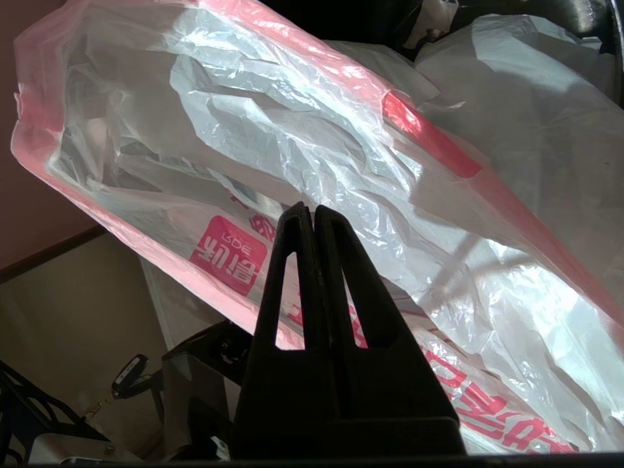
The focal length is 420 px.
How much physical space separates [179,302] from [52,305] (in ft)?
0.870

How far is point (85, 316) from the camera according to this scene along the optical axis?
2.985ft

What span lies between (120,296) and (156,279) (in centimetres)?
9.1

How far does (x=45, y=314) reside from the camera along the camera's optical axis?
0.855 meters

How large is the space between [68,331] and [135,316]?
0.157 meters

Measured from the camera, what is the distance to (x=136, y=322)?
1.012 m

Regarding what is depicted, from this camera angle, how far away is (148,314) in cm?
103.7

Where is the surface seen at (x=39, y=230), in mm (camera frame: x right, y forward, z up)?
(-521, 761, 7)

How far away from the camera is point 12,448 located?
49.8 cm

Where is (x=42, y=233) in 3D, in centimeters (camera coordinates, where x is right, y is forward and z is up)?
(-51.9, 76.7, 0.1)

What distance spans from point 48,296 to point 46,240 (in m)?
0.139

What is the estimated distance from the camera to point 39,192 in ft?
2.444

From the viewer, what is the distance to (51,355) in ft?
2.929

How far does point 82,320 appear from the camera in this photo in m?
0.907

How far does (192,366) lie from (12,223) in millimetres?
465

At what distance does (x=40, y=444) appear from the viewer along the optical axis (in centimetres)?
44.3

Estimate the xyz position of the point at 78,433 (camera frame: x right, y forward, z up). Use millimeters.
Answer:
(-274, 470, -234)
